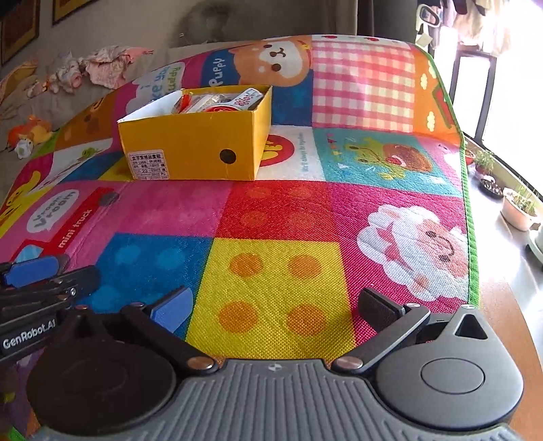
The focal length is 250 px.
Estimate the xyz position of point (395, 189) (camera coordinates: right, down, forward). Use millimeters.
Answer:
(140, -45, 269)

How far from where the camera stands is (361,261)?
0.604 feet

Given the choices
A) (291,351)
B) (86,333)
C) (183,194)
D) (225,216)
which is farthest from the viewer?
(183,194)

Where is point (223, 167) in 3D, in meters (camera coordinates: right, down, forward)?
(-0.055, -0.065, 0.262)

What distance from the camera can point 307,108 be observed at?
0.394m

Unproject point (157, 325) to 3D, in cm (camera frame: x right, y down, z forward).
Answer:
(-3.9, 3.2, 7.3)

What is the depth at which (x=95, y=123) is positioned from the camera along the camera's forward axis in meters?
0.412

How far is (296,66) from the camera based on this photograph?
1.227ft

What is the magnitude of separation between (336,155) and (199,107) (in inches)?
7.52

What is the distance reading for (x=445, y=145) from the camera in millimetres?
390

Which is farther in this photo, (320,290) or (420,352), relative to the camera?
(320,290)

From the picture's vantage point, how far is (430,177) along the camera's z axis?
299mm

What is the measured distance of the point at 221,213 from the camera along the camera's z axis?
0.228 metres

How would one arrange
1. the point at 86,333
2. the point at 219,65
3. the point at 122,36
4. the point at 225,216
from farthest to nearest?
the point at 122,36
the point at 219,65
the point at 225,216
the point at 86,333

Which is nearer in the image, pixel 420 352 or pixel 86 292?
pixel 420 352

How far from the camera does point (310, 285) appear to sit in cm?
16.8

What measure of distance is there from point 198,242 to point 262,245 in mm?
52

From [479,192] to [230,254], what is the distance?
1923 millimetres

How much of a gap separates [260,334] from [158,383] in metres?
0.099

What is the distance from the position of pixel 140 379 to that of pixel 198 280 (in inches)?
4.89

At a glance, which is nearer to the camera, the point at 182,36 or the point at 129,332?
the point at 129,332

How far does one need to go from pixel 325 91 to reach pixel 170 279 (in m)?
0.381

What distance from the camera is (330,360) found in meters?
0.125
